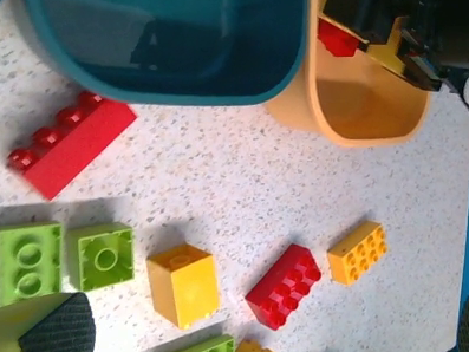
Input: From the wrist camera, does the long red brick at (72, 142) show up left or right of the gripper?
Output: Left
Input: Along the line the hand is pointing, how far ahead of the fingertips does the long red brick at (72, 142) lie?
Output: Around 138 mm
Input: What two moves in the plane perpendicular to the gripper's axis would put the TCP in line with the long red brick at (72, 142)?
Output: 103 mm to the left; 29 mm down
